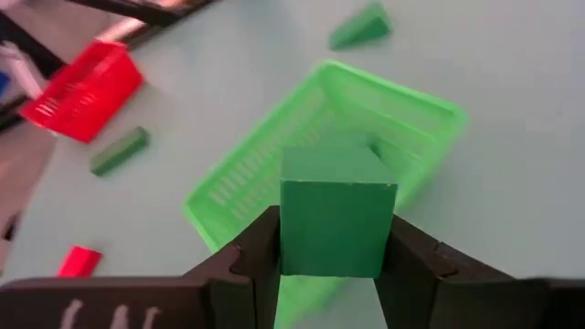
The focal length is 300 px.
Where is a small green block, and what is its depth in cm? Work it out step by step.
Location: (124, 147)
Edges: (91, 170), (147, 132)
Size in the image = sqrt((147 - 91)^2 + (170 - 132)^2) = 68 px
True size: about 7.9 cm
Depth = focal length * true size / size in the image = 300 * 7.9 / 68 = 34.9 cm
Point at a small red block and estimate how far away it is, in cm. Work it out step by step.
Location: (82, 259)
Edges: (65, 257), (92, 271)
Size in the image = sqrt((92 - 65)^2 + (271 - 257)^2) = 30 px
True size: about 2.9 cm
Depth = focal length * true size / size in the image = 300 * 2.9 / 30 = 29.0 cm
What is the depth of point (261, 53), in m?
0.355
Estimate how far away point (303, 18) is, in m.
0.359
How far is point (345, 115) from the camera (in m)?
0.236
